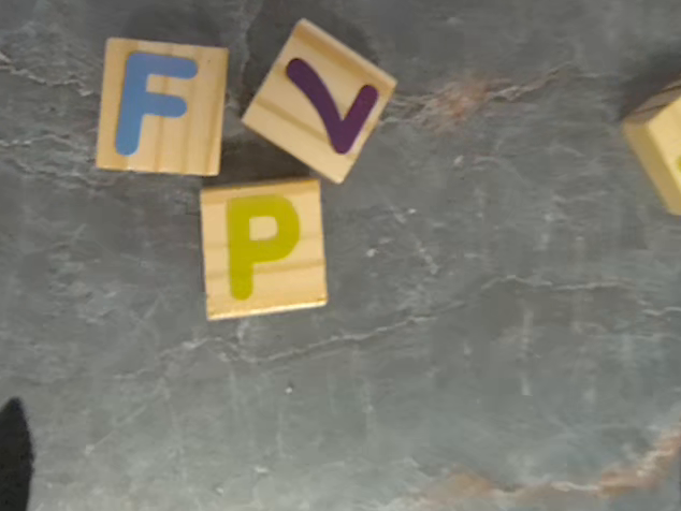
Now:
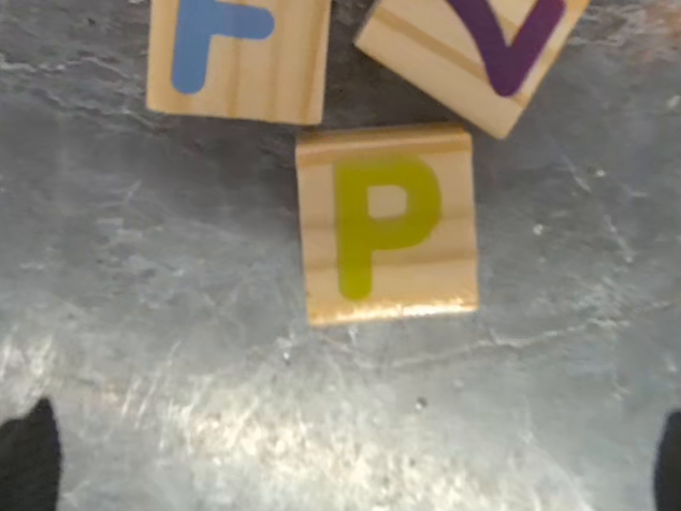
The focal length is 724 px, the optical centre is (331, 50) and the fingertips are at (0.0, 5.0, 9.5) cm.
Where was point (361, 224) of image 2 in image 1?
[245, 244]
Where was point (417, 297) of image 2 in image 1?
[285, 297]
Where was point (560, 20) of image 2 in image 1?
[375, 103]
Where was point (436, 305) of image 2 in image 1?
[299, 303]
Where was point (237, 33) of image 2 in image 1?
[161, 113]
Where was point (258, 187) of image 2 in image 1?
[171, 227]
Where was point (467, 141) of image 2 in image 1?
[317, 185]
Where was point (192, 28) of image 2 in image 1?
[130, 109]
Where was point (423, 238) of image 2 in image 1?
[288, 253]
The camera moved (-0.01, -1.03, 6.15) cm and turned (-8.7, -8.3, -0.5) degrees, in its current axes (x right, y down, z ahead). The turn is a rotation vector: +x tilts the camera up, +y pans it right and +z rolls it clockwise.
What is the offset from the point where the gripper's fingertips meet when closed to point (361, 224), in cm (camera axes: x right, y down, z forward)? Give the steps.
Same point in image 1: (245, 244)
Lens distortion: small
With the camera's turn undone = (245, 244) rotated by (8.7, 8.3, 0.5) degrees = (350, 129)
Disparity in y = 129 - 224 = -95 px
Pixels from centre = 129 - 50 = 79 px
Depth = (focal length * move down - pixels from centre * move ahead) / disparity = (724 * (-1.03) - 79 * 6.15) / (-95) = (-745.72 - 485.85) / (-95) = -1231.57 / (-95) = 13.0 cm
Right of the camera: about 0.5 cm
Down from the camera: about 2.9 cm
Offset = (right, down, depth) - fingertips = (0.5, 2.9, 13.0) - (0.0, 5.0, 9.5) = (0.5, -2.1, 3.5) cm
Would the fingertips close on that exact spot? no
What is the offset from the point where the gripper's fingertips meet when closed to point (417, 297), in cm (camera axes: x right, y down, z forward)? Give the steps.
Same point in image 1: (285, 297)
Lens distortion: small
With the camera's turn undone = (285, 297) rotated by (8.7, 8.3, 0.5) degrees = (388, 180)
Disparity in y = 180 - 297 = -117 px
Pixels from centre = 180 - 50 = 130 px
Depth = (focal length * move down - pixels from centre * move ahead) / disparity = (724 * (-1.03) - 130 * 6.15) / (-117) = (-745.72 - 799.5) / (-117) = -1545.22 / (-117) = 13.2 cm
Right of the camera: about 1.6 cm
Down from the camera: about 4.2 cm
Offset = (right, down, depth) - fingertips = (1.6, 4.2, 13.2) - (0.0, 5.0, 9.5) = (1.6, -0.8, 3.7) cm
Would the fingertips close on that exact spot? no
